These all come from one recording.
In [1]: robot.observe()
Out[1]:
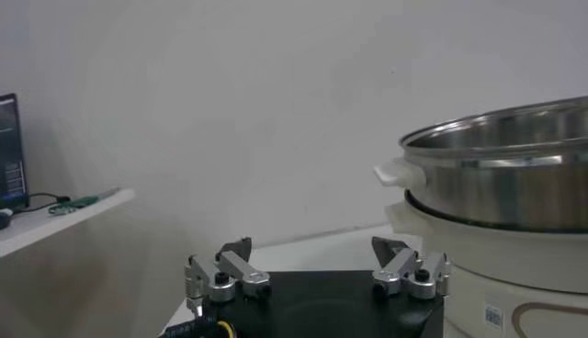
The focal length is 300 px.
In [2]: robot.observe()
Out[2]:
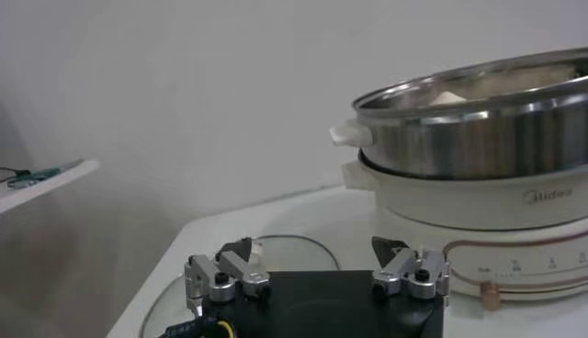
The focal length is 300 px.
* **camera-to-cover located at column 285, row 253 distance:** 506 millimeters.
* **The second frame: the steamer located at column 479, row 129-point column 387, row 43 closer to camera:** The steamer located at column 479, row 129.
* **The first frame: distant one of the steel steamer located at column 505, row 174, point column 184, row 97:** Point column 184, row 97.
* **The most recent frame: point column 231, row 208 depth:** 748 millimeters.
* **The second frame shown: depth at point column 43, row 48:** 639 millimeters.
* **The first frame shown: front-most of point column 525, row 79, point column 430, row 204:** Point column 430, row 204.
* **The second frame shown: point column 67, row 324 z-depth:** 855 millimeters.
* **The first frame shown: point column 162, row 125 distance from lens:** 689 millimeters.
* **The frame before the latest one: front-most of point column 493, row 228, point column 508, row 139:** Point column 493, row 228.
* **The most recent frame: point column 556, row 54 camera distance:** 399 millimeters.
